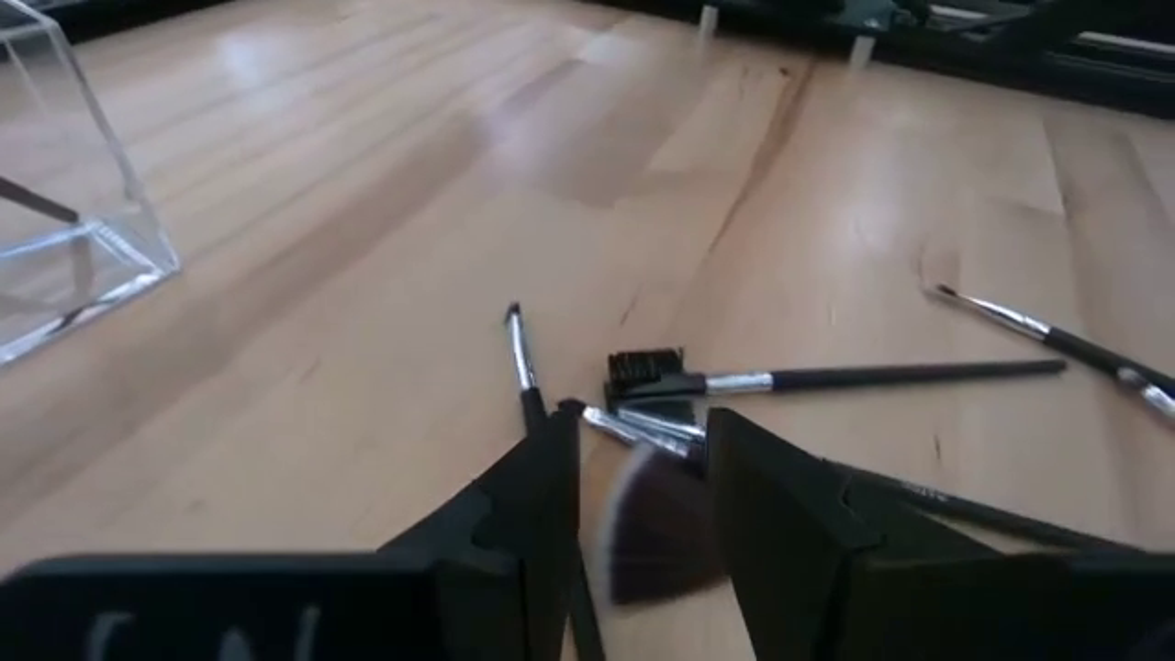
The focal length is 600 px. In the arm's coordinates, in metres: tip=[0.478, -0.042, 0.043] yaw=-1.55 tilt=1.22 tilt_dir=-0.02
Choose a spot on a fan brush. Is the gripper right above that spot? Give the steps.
Fan brush: pixel (641, 533)
Spot straight below the gripper: (617, 560)
Gap right in the image: about 0.006 m
Gap up in the image: about 0.008 m
Image right, in the arm's axes = (cos(yaw), sin(yaw)) = (cos(-1.55), sin(-1.55)) = (0.021, -1.000)
Image up, in the arm's axes = (-sin(yaw), cos(yaw)) = (1.000, 0.021)
Move = gap right * image right + gap up * image up = 0.006 * (0.021, -1.000) + 0.008 * (1.000, 0.021) = (0.008, -0.006) m
Target = tip + move = (0.478, -0.042) + (0.008, -0.006) = (0.486, -0.048) m
Length of the move = sqrt(0.008^2 + (-0.006)^2) = 0.010 m
Lined up (within 0.02 m)? 0.010 < 0.02, so yes
